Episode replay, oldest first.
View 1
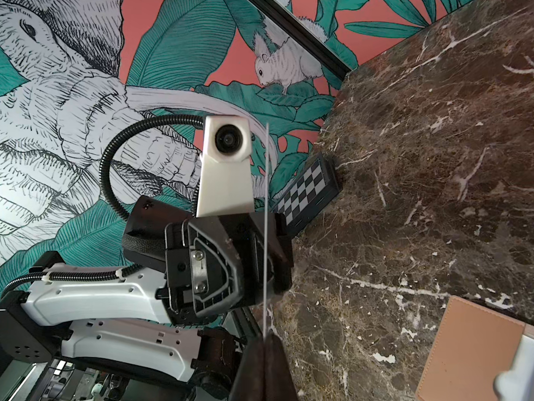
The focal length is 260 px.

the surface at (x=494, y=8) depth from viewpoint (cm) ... 41.4
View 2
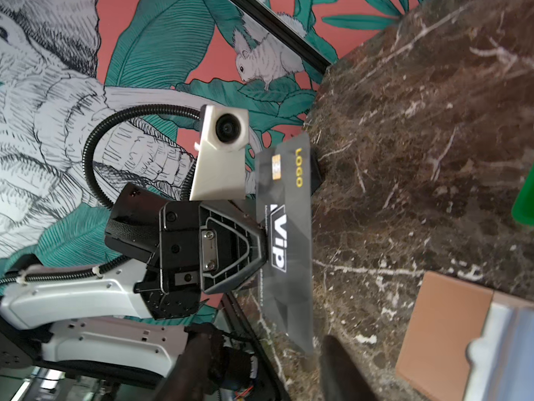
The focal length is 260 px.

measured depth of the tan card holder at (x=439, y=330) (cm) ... 24.5
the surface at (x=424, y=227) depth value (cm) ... 31.4
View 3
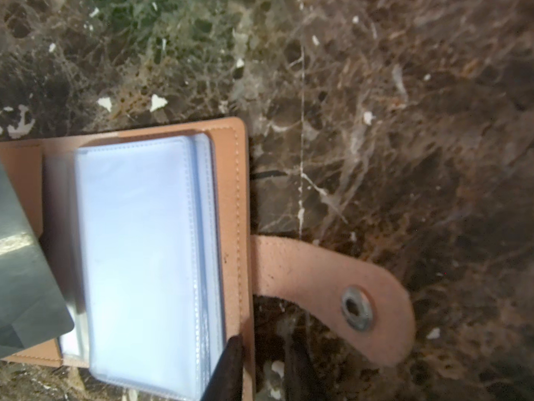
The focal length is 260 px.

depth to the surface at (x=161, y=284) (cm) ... 9.8
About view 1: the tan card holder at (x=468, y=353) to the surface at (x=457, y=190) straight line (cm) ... 18.1
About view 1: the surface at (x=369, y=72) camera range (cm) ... 67.4
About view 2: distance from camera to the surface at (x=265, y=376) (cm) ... 43.8
